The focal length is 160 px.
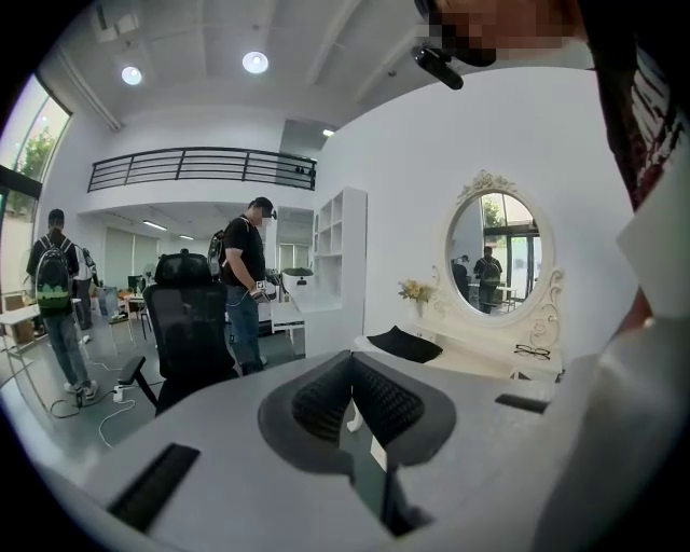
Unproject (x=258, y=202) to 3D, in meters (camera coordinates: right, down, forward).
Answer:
(-0.800, -0.650, 1.305)

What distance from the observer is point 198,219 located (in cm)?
313.3

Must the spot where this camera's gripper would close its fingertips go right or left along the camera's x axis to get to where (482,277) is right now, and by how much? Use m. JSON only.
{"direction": "right", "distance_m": 0.629}

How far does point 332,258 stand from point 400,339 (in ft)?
4.264

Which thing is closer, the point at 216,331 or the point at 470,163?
the point at 470,163

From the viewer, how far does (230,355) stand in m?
0.848

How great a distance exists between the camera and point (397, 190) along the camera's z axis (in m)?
1.135

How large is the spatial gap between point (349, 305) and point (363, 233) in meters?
0.684

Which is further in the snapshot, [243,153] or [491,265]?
[243,153]

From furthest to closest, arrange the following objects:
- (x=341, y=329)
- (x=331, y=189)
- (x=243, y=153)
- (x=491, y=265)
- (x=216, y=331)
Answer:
(x=243, y=153) > (x=331, y=189) > (x=341, y=329) > (x=216, y=331) > (x=491, y=265)

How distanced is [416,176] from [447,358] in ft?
3.595

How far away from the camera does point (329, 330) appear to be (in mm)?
1375

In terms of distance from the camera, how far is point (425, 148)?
86.8 cm

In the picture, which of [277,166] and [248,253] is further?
[277,166]

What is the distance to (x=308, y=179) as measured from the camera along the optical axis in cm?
331.9

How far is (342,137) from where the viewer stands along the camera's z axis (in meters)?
2.013

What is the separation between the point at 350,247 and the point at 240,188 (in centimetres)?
272.8

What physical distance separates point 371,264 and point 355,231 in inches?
13.37

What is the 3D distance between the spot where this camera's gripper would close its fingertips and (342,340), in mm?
1445

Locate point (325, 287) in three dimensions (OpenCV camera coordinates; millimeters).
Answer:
(-255, 168, 1943)

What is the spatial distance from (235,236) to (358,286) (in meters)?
1.131

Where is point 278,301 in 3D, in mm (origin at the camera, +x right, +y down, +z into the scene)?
(-1077, 447, 2464)

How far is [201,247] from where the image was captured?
4.734m

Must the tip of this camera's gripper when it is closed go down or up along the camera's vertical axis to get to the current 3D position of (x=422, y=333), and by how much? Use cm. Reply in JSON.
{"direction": "down", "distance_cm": 25.8}

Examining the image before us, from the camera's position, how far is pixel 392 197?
1.182 m

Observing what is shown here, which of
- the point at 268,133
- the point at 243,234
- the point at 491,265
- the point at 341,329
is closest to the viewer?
the point at 491,265

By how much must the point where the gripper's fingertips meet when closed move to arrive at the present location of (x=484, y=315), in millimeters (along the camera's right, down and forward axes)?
(627, 140, 491)
